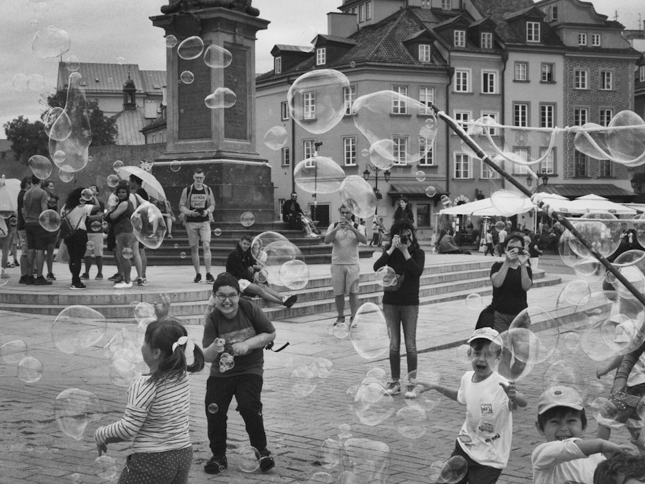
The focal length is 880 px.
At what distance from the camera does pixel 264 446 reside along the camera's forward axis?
6.05 metres

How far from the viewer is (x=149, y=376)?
443cm

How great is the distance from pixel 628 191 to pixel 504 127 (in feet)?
189

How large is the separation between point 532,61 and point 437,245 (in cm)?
2999

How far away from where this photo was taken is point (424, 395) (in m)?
8.69

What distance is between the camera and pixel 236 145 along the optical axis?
816 inches

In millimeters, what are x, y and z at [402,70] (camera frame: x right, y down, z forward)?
(4854, -10482, 53622)

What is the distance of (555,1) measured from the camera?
6126 cm

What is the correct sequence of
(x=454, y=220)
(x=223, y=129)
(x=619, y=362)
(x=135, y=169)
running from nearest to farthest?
(x=619, y=362) < (x=135, y=169) < (x=223, y=129) < (x=454, y=220)

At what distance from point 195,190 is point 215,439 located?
9226 mm

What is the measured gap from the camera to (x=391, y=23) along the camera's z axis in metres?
56.9

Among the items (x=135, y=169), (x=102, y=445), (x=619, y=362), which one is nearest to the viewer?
(x=102, y=445)

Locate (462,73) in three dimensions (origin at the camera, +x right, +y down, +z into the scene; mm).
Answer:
(9058, -10901, 56872)

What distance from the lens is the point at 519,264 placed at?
845cm

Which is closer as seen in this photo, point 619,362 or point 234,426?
point 619,362

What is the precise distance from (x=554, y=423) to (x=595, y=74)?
195 ft

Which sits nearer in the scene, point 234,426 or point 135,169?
point 234,426

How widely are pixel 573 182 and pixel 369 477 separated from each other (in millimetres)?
56059

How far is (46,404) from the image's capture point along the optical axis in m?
7.71

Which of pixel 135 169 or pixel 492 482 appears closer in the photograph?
pixel 492 482

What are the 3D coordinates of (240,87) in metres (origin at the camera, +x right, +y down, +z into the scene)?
(-1.91, -3.63, 20.64)

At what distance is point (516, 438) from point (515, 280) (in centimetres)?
179

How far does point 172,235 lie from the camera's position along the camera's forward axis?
2065 centimetres
